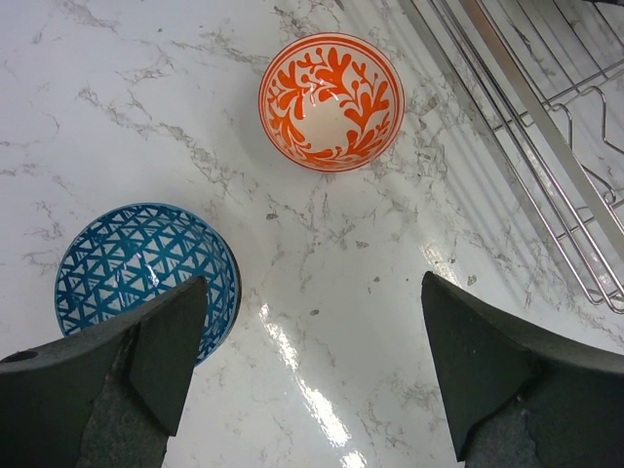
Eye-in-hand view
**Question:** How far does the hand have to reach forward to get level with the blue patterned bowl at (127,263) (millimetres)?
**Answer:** That'd be 87 mm.

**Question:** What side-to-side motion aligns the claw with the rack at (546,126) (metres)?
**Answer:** Maybe 0.149 m to the right.

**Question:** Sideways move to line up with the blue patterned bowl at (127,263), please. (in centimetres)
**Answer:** 14.2 cm to the left.

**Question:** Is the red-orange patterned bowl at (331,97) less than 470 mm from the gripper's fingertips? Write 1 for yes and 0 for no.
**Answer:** 1

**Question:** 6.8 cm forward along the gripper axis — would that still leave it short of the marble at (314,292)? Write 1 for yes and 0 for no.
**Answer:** 1

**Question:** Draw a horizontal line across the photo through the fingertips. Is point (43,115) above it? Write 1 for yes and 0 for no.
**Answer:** 1.

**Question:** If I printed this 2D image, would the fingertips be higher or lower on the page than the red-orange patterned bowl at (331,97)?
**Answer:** In the 2D image, the fingertips appear lower than the red-orange patterned bowl at (331,97).

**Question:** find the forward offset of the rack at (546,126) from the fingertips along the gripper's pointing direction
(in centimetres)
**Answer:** About 12.8 cm, forward only.

